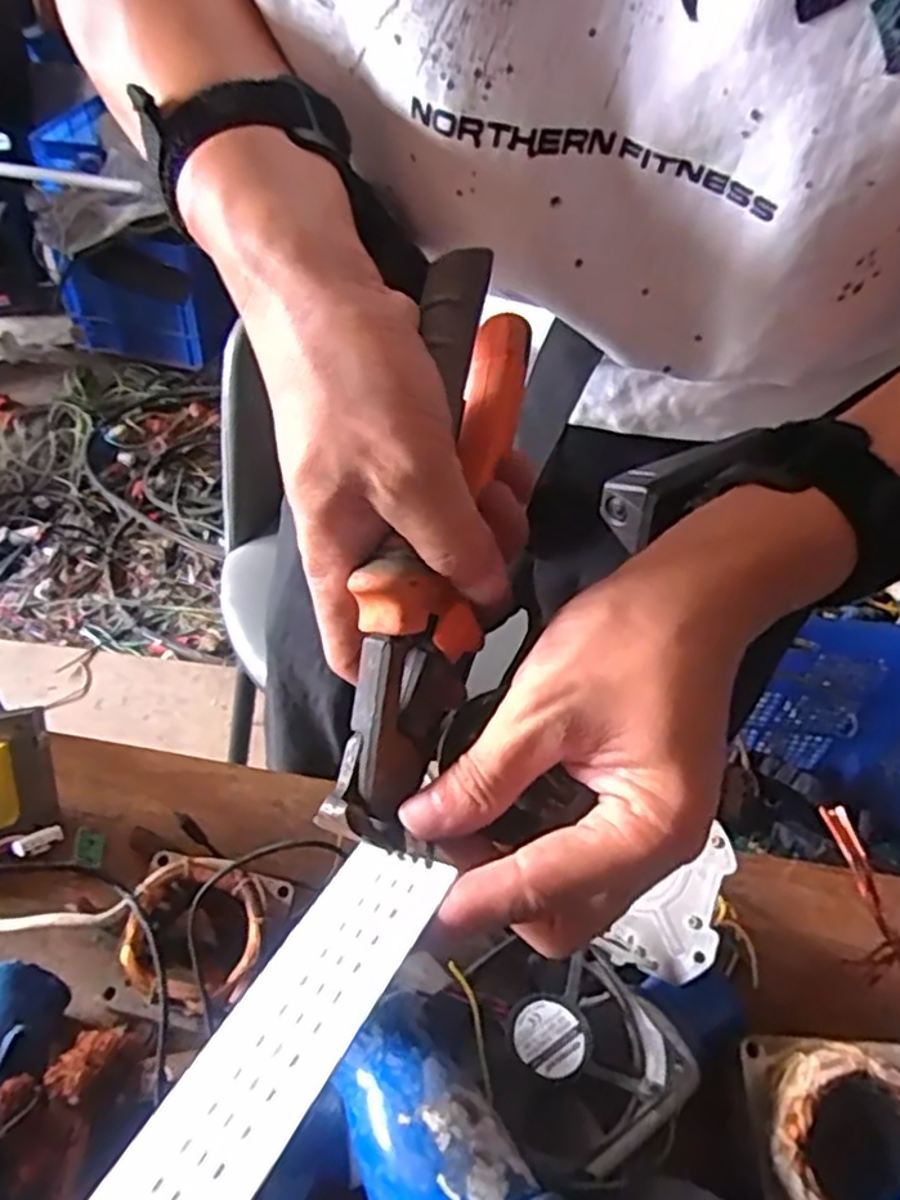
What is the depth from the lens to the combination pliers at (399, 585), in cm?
25.7
